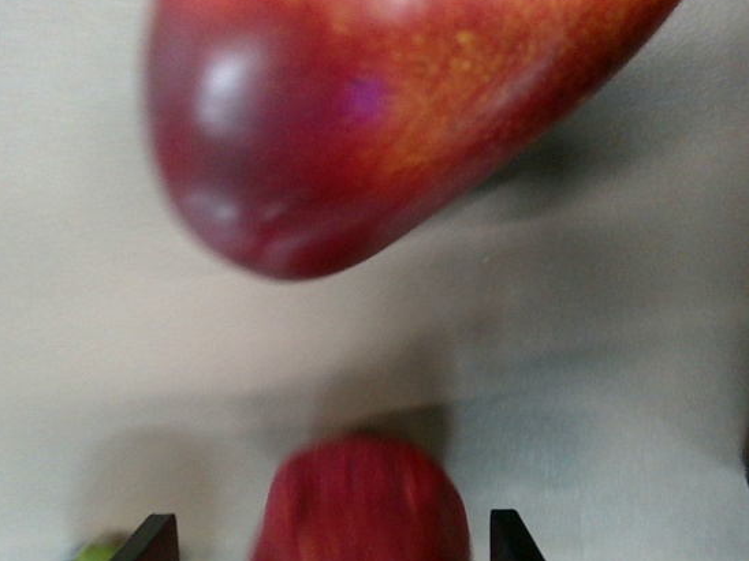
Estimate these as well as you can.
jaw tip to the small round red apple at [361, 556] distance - 0.04 m.
